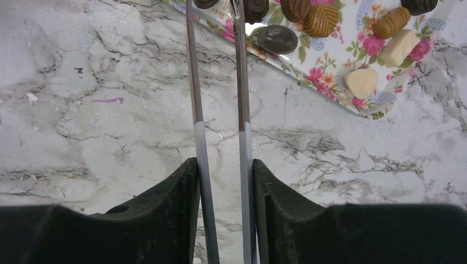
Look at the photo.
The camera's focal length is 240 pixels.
max dimension of the chocolate near [277, 39] (cm): 3.6
